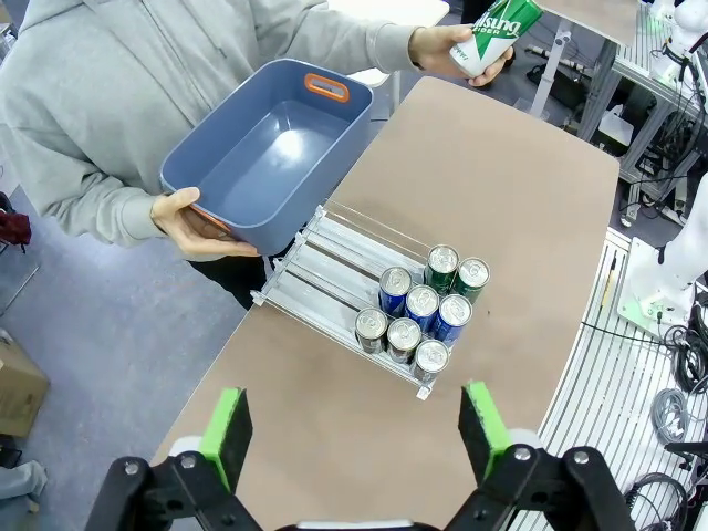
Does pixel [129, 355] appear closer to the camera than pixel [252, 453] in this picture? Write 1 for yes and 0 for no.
0

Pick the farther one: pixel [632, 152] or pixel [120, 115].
pixel [632, 152]

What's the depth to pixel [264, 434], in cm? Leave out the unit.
66.7

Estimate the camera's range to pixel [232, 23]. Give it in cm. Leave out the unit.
56.8

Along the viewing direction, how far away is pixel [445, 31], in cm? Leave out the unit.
47.5

